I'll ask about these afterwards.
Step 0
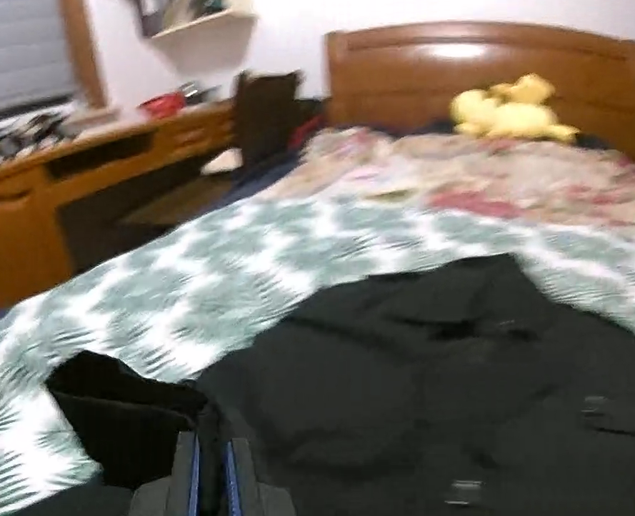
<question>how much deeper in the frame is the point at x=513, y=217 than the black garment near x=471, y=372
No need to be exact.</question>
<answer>roughly 472 millimeters</answer>
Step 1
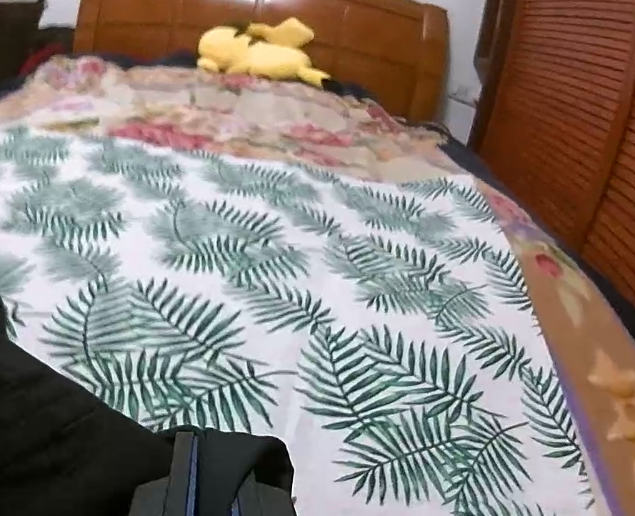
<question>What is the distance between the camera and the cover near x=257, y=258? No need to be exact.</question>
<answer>roughly 464 millimeters</answer>
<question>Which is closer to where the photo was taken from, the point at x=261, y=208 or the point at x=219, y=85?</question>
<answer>the point at x=261, y=208</answer>
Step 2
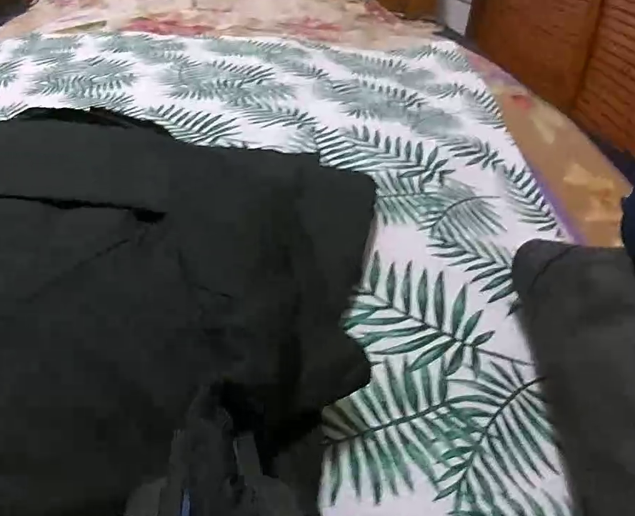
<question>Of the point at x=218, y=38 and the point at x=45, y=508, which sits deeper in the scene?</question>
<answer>the point at x=218, y=38</answer>
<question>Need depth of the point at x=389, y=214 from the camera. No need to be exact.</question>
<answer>roughly 331 millimeters</answer>
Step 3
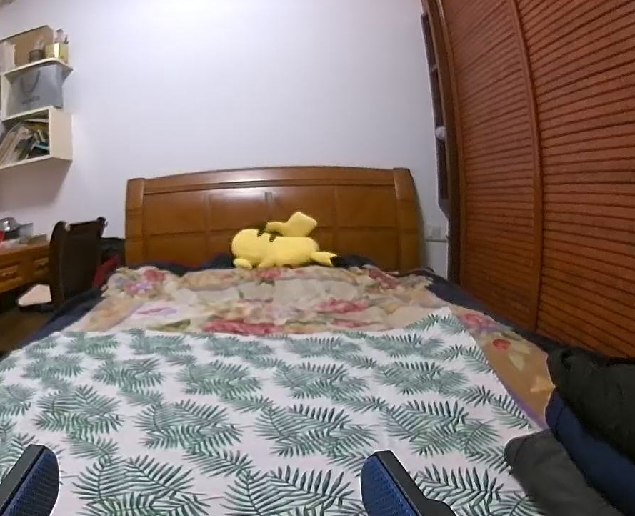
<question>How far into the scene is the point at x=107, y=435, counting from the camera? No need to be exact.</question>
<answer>roughly 585 millimeters</answer>
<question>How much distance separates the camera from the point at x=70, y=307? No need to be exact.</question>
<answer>roughly 1422 millimeters</answer>
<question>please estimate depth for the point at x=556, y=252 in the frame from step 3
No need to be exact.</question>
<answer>roughly 1102 millimeters</answer>
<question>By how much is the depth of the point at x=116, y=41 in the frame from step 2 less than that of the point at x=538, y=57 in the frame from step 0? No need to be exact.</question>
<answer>796 millimeters</answer>
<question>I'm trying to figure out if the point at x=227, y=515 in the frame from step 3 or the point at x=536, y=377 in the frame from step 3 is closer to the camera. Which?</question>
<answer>the point at x=227, y=515 in the frame from step 3</answer>
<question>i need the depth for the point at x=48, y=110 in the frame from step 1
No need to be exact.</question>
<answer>roughly 919 millimeters</answer>
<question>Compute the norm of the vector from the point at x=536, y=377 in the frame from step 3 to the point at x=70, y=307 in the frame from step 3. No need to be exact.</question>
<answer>roughly 1489 millimeters</answer>
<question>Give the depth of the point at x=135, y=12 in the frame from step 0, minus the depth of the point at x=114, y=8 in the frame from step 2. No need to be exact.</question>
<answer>780 millimeters</answer>
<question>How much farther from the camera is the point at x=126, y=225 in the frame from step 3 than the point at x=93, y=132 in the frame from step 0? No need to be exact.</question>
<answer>575 millimeters</answer>
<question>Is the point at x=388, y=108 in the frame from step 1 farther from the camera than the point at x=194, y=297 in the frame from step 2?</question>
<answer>yes</answer>
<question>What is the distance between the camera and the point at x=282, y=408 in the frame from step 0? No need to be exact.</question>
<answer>roughly 334 millimeters</answer>
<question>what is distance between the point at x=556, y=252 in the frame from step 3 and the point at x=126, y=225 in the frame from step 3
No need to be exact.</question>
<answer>roughly 1919 millimeters</answer>
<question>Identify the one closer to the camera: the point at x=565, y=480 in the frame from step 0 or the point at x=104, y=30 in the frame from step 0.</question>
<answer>the point at x=565, y=480 in the frame from step 0</answer>
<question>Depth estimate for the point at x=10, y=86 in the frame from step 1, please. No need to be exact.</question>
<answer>roughly 1073 millimeters</answer>
